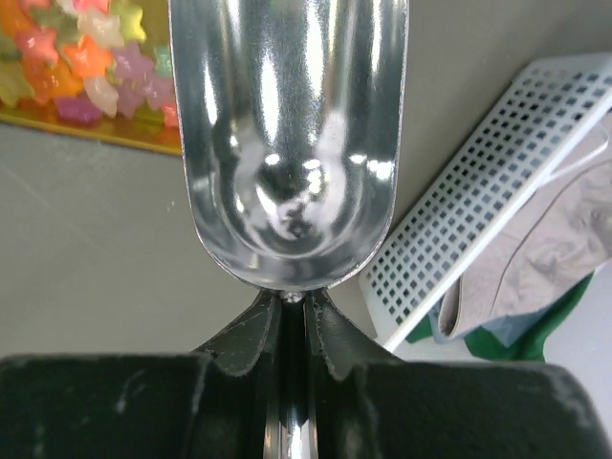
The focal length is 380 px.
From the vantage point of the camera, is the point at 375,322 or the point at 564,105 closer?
the point at 564,105

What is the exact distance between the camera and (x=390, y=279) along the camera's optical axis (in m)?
0.358

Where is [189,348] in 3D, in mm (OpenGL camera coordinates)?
(-113, -113, -363)

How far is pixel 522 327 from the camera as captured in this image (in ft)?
1.454

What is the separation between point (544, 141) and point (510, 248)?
11.4cm

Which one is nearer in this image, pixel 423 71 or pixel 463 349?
pixel 423 71

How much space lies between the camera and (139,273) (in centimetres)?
29.0

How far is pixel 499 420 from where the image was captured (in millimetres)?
31

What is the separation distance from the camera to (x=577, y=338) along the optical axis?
1.545ft

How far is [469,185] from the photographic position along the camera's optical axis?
32.9 centimetres

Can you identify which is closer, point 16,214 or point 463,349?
point 16,214

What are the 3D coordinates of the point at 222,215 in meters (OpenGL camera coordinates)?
(-0.024, 0.005, -0.106)

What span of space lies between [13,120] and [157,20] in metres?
0.089

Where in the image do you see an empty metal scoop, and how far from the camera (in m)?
(287, 134), 0.101 m

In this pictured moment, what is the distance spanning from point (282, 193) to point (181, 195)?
0.606 feet

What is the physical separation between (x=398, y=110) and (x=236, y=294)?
0.275m

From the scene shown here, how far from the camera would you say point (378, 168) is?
109 mm

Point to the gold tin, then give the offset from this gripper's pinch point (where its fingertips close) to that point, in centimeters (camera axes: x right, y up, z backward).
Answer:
(57, 122), offset (-11.2, 7.1, -2.3)

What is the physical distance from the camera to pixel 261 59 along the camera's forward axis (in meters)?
0.095
